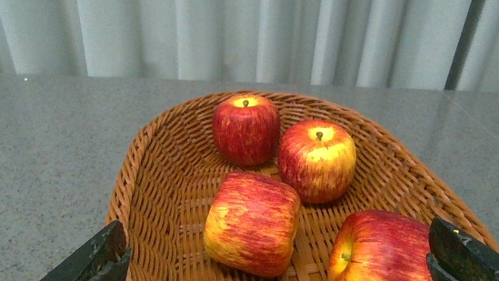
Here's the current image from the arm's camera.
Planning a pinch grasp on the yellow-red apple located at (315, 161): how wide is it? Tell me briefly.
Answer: 0.067 m
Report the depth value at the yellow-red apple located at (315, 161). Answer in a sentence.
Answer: Its depth is about 0.298 m.
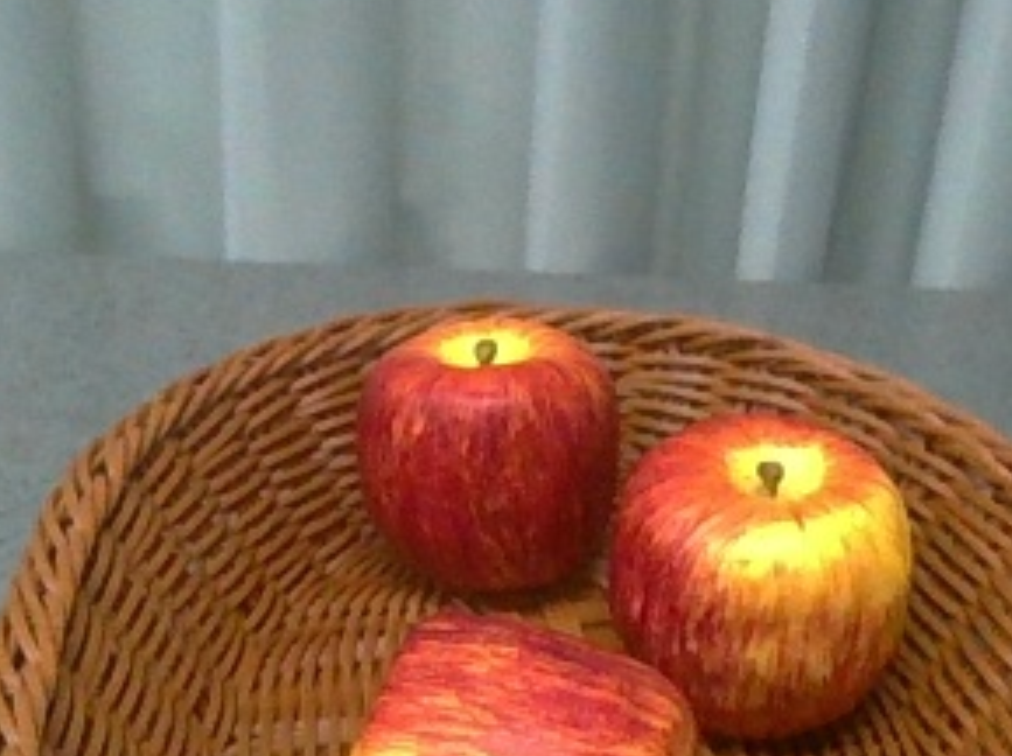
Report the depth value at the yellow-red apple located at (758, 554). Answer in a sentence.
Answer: Its depth is about 0.298 m.
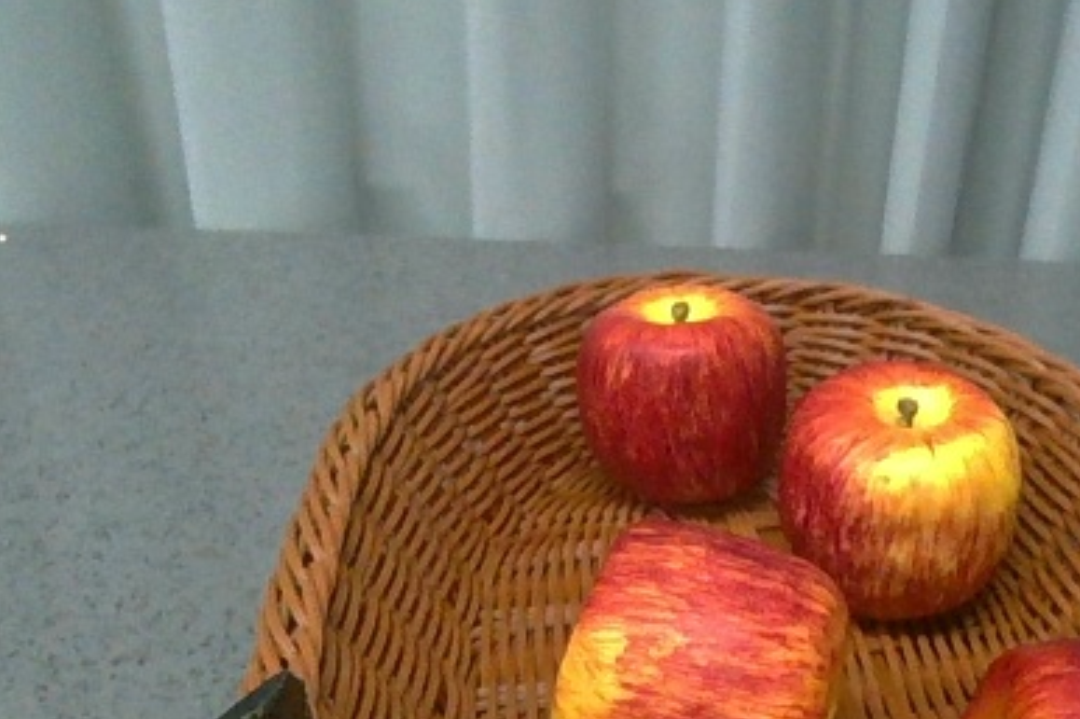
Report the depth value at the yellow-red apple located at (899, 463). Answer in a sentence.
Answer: Its depth is about 0.299 m.
